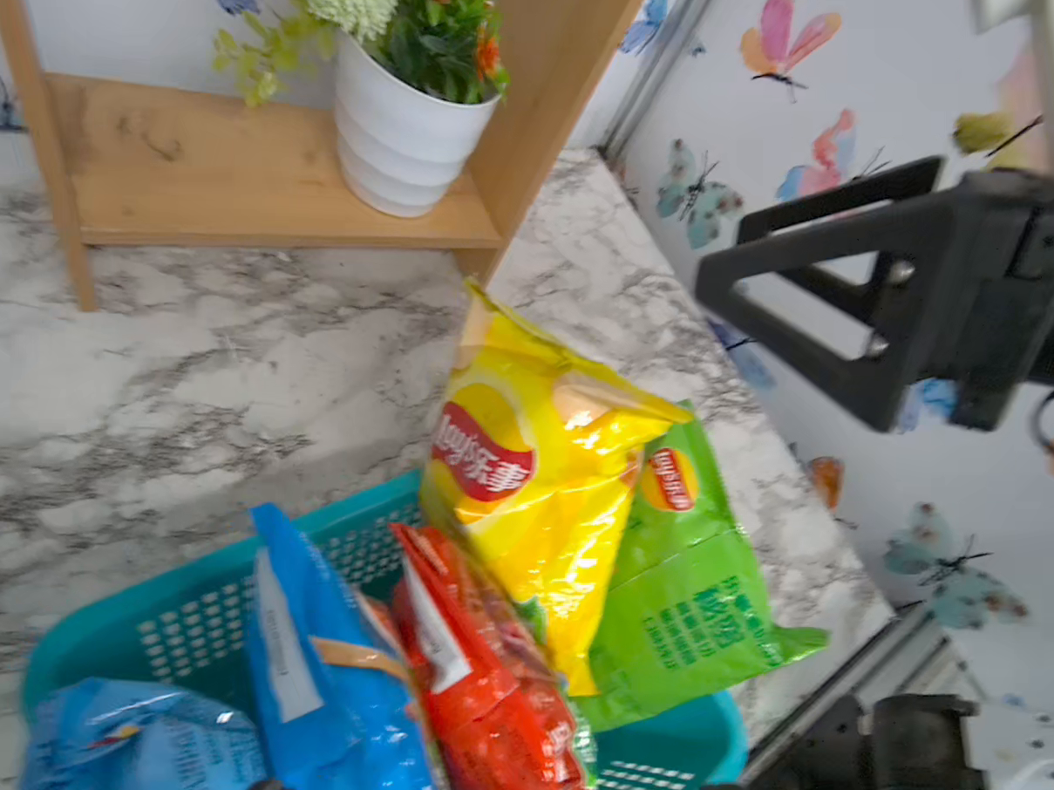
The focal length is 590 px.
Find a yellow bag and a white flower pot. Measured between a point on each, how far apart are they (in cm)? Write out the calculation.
Yellow bag: at (546, 425), depth ≈ 29.4 cm
White flower pot: at (411, 133), depth ≈ 43.7 cm
Difference across the image ≈ 23.2 cm
Depth difference = 43.7 − 29.4 = 14.3 cm
Distance = √(difference across the image² + depth difference²) = √(23.2² + 14.3²) = 27.3 cm
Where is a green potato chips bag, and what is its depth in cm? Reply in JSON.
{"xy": [685, 635], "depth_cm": 34.2}
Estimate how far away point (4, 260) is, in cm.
44.1
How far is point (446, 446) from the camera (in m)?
0.32
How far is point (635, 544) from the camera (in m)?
0.35
